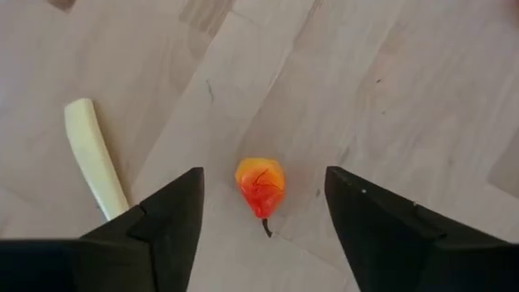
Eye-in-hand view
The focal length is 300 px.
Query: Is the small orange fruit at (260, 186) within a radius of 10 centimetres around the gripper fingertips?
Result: Yes
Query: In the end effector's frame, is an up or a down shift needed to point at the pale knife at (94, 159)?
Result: Down
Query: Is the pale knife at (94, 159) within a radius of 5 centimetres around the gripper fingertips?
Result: No
